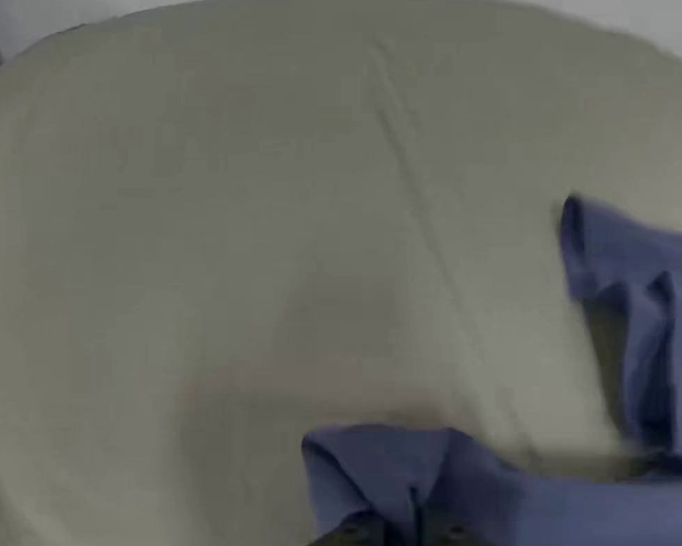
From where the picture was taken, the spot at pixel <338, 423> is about 5.3 inches away.
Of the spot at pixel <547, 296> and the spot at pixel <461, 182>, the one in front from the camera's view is the spot at pixel <547, 296>.
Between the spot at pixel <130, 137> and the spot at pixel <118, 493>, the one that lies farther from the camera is the spot at pixel <130, 137>.
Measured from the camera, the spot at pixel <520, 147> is 9.5 inches away.
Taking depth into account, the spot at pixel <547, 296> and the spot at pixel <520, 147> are 4.9 inches apart.
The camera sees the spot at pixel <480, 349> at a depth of 5.9 inches.
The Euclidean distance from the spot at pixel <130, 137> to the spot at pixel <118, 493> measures 9.6 inches.
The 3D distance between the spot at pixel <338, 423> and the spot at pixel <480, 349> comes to 2.5 inches.
